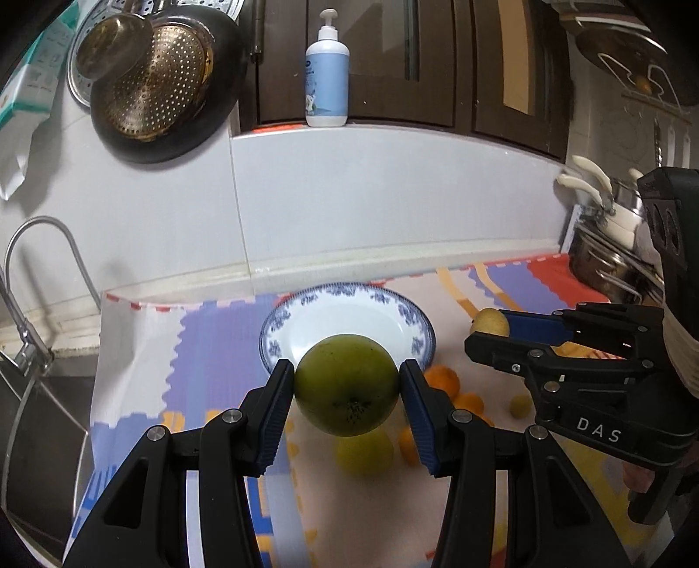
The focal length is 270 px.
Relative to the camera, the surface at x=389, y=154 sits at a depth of thirty-four centimetres.
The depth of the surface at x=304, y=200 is thirty-five centimetres.
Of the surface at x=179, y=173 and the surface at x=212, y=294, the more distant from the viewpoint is the surface at x=212, y=294.
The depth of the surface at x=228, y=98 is twenty-three centimetres.
